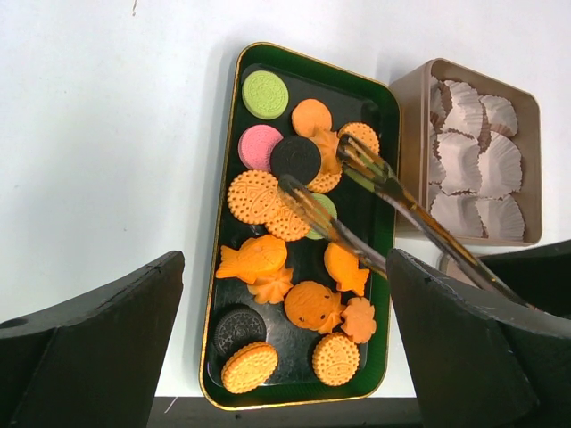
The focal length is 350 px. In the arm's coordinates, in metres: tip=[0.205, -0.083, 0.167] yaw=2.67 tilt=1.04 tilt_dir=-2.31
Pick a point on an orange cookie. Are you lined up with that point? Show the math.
Orange cookie: pixel (359, 325)
Going straight down, the gripper lands at: (214, 255)
Offset right in the picture ≈ 0.141 m
Offset up in the picture ≈ -0.070 m
Picture right, in the arm's axes = (cos(yaw), sin(yaw)) = (cos(2.67), sin(2.67)) = (-0.891, 0.454)
Picture up, in the arm's axes = (-sin(yaw), cos(yaw)) = (-0.454, -0.891)
Move = offset right * picture right + offset up * picture up = 0.141 * (-0.891, 0.454) + (-0.070) * (-0.454, -0.891) = (-0.094, 0.126) m
Goal = tip + move = (0.205, -0.083) + (-0.094, 0.126) = (0.111, 0.043) m
Distance to move = sqrt((-0.094)^2 + 0.126^2) = 0.157 m
Lined up (within 0.02 m)? 0.157 >= 0.02, so no
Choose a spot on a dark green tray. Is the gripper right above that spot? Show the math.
Dark green tray: pixel (355, 98)
Going straight down, the gripper lands at: (214, 255)
Offset right in the picture ≈ 0.152 m
Offset up in the picture ≈ 0.164 m
Picture right, in the arm's axes = (cos(yaw), sin(yaw)) = (cos(2.67), sin(2.67)) = (-0.891, 0.454)
Picture up, in the arm's axes = (-sin(yaw), cos(yaw)) = (-0.454, -0.891)
Move = offset right * picture right + offset up * picture up = 0.152 * (-0.891, 0.454) + 0.164 * (-0.454, -0.891) = (-0.210, -0.077) m
Goal = tip + move = (0.205, -0.083) + (-0.210, -0.077) = (-0.005, -0.160) m
Distance to move = sqrt((-0.210)^2 + (-0.077)^2) = 0.224 m
Lined up (within 0.02 m)? 0.224 >= 0.02, so no
